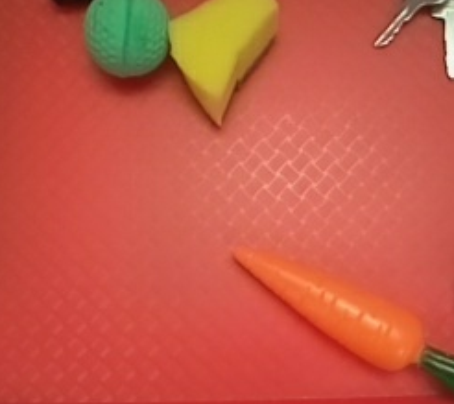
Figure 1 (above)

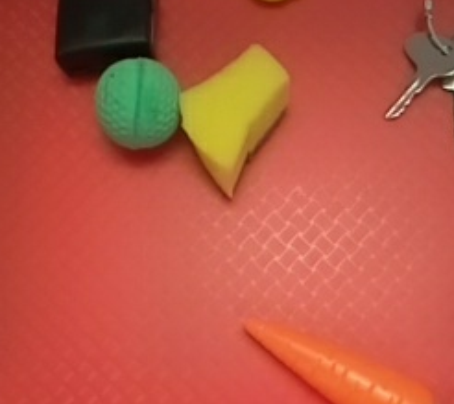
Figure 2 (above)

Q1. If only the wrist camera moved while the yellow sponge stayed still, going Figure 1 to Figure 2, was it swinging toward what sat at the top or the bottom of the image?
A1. The top.

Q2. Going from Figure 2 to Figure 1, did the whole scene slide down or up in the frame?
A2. Up.

